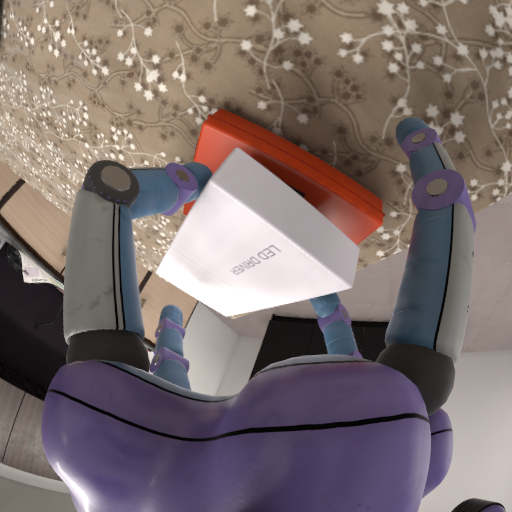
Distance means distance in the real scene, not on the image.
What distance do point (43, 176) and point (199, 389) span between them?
296.1 cm

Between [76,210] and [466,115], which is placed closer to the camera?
[76,210]

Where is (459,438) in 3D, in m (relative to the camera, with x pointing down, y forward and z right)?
(1.743, 1.351, 1.943)

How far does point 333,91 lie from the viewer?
15.0 centimetres

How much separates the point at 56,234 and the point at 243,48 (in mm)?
1546

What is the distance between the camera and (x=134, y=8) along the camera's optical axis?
0.117 meters

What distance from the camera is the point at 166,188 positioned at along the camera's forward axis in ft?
0.332

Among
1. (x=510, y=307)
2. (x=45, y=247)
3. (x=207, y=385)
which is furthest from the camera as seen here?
(x=207, y=385)

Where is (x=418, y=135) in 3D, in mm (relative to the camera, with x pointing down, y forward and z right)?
(-57, 92, 77)

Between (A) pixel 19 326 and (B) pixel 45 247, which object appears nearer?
(B) pixel 45 247

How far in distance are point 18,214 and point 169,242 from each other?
130.8cm

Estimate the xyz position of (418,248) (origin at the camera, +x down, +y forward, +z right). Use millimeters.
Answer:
(-2, 63, 48)

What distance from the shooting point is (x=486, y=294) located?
118.4cm

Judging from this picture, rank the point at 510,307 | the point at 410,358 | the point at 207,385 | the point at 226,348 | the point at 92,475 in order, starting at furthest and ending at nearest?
the point at 226,348
the point at 207,385
the point at 510,307
the point at 410,358
the point at 92,475

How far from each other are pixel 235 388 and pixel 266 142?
3253 mm

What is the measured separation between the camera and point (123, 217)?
7.2 cm

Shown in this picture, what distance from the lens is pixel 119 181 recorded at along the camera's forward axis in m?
0.078

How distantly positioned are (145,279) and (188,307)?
0.498 m

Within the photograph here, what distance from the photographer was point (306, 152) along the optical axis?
0.197 metres

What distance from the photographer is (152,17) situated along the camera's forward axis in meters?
0.126

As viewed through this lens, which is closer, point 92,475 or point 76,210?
point 92,475

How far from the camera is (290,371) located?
0.108 ft

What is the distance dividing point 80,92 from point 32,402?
1.810 meters
